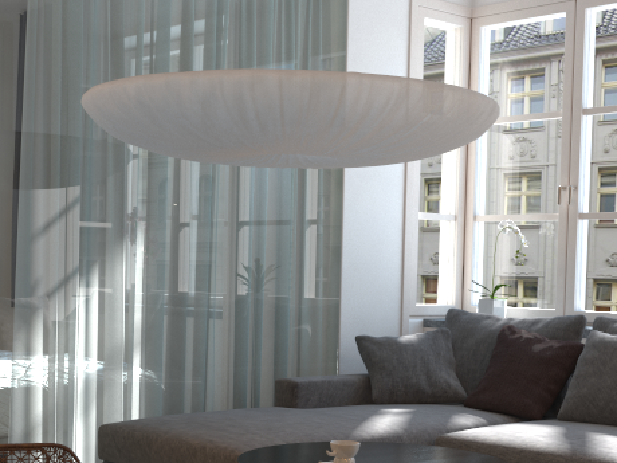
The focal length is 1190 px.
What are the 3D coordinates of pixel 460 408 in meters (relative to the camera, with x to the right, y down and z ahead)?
(0.70, 0.81, 5.39)

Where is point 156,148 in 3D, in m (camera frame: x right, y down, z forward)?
(-0.53, -0.29, 4.19)

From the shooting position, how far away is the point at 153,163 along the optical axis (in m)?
5.28

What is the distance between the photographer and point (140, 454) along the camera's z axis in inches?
181

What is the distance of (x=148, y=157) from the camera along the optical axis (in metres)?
5.27

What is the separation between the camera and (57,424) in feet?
16.2

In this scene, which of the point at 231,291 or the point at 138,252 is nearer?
the point at 138,252

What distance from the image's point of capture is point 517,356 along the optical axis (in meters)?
5.38

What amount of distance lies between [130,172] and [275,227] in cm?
86

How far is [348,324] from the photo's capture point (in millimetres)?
6083

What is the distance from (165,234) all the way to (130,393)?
729 mm

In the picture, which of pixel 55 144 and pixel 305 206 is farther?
pixel 305 206

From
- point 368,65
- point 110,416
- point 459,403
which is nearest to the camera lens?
point 110,416

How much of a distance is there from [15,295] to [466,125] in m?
2.01

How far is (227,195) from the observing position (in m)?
5.56

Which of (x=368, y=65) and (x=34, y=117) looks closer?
(x=34, y=117)

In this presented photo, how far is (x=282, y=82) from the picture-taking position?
3557 millimetres

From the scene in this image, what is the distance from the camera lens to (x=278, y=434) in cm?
445

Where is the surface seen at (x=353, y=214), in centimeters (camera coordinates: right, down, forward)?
(23, -9, 611)

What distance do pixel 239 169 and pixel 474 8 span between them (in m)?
1.90

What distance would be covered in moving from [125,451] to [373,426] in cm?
100

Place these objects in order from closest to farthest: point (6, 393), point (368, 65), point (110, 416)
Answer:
1. point (6, 393)
2. point (110, 416)
3. point (368, 65)

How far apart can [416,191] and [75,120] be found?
2.11 metres
